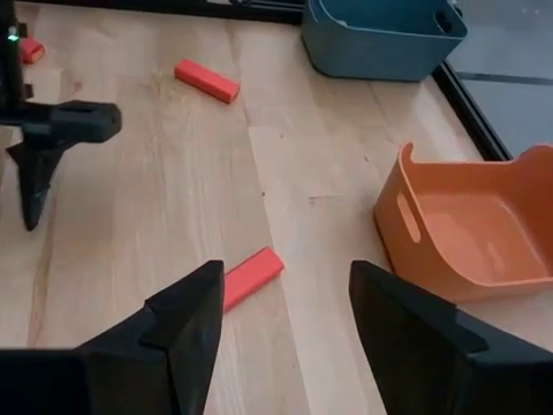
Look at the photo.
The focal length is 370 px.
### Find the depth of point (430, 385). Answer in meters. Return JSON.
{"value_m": 0.069}

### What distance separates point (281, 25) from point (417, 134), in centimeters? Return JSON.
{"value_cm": 25.2}

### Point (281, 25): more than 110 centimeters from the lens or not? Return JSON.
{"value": false}

